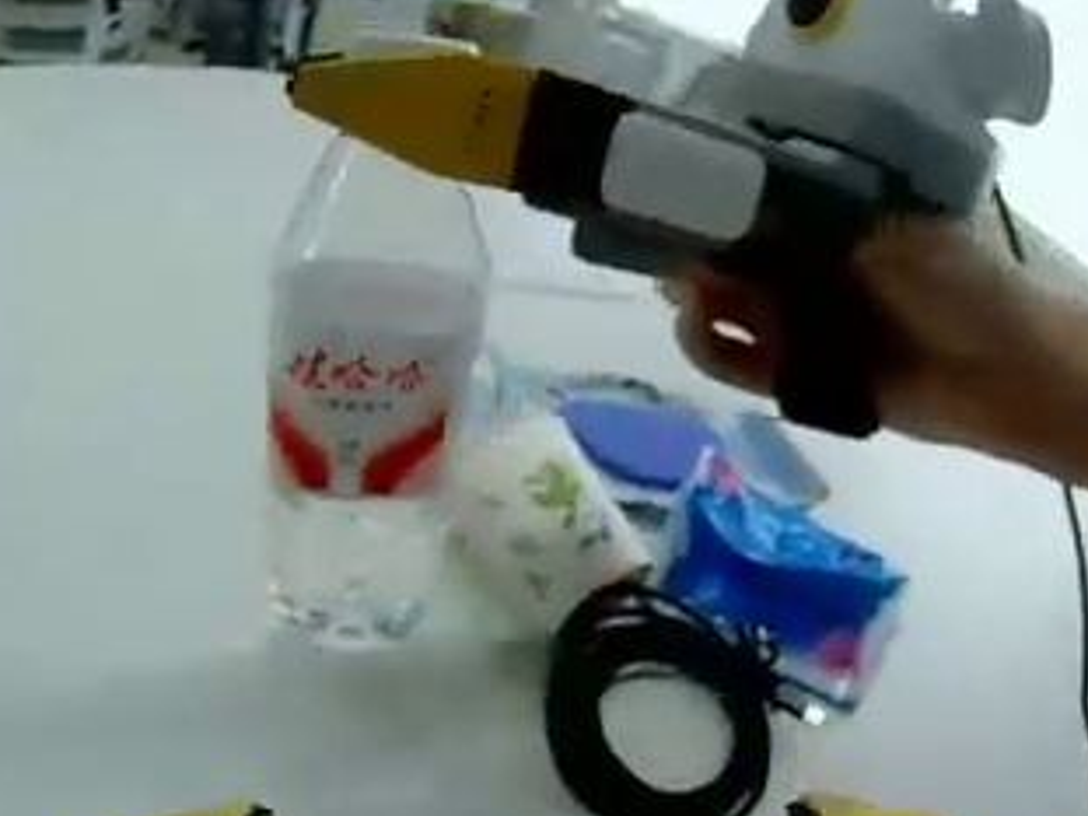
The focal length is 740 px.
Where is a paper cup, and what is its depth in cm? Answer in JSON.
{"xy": [547, 534], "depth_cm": 29.2}
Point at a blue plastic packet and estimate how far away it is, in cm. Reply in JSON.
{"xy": [757, 562], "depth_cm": 34.8}
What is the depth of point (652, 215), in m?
0.14
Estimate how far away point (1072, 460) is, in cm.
18.1
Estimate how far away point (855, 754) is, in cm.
31.7
